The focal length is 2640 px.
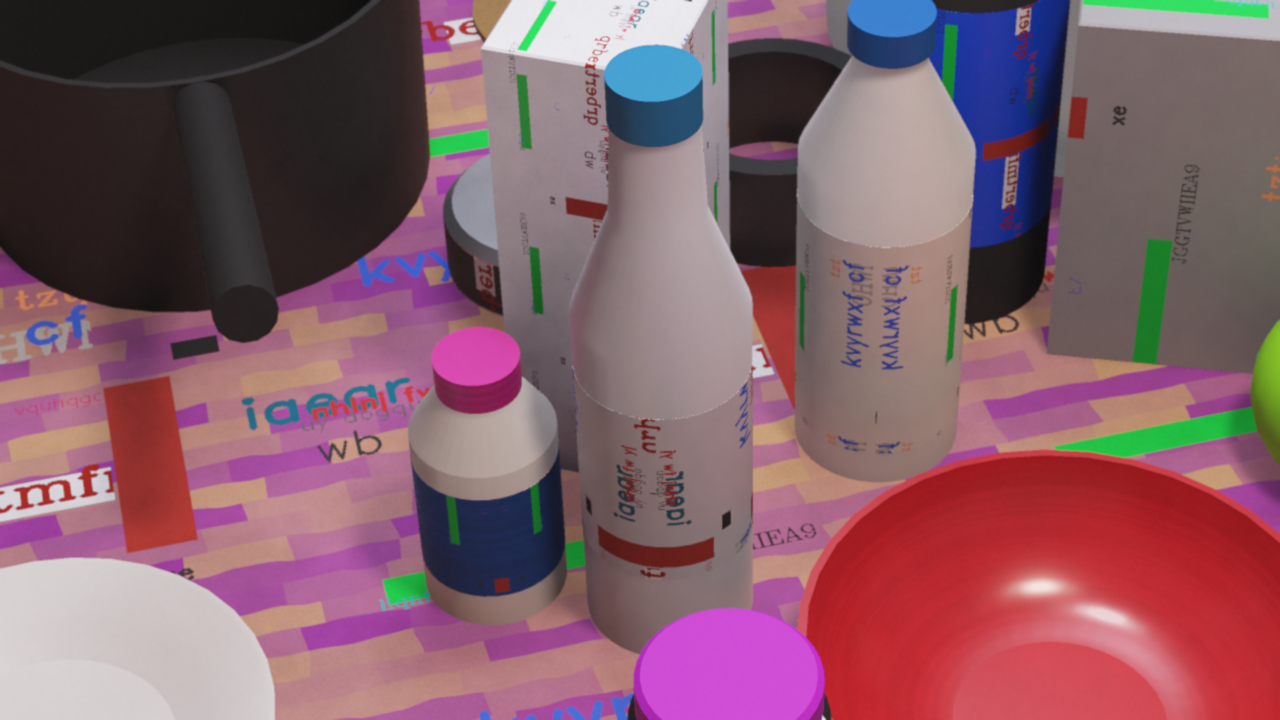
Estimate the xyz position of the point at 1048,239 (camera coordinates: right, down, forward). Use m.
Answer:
(0.170, -0.050, 1.101)

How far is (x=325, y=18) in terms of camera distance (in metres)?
1.20

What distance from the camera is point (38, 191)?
1057mm

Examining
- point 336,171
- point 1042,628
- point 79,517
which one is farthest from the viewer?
point 336,171

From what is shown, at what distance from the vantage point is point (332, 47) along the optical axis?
1.03m

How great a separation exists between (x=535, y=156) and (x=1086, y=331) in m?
0.25

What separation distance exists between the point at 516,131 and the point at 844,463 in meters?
0.19

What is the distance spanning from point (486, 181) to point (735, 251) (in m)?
0.11

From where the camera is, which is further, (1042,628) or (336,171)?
(336,171)

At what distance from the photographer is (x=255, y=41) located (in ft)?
4.00

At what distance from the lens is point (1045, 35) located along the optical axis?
3.218 ft

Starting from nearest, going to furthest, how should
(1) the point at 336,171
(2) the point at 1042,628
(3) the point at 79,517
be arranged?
(2) the point at 1042,628
(3) the point at 79,517
(1) the point at 336,171

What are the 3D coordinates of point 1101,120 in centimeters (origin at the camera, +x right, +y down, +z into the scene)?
(16.9, -8.8, 96.8)

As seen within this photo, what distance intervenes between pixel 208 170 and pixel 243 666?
17.6 centimetres

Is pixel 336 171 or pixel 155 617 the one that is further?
pixel 336 171

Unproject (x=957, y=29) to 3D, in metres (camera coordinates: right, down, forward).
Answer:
(0.116, -0.121, 0.968)

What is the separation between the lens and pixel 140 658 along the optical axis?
0.93 metres

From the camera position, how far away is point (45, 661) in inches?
36.81

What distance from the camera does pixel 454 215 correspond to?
1069 mm

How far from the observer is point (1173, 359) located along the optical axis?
3.400ft

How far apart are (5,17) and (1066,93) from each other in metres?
0.47

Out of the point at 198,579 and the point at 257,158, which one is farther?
the point at 257,158

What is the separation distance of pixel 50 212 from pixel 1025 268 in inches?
15.42
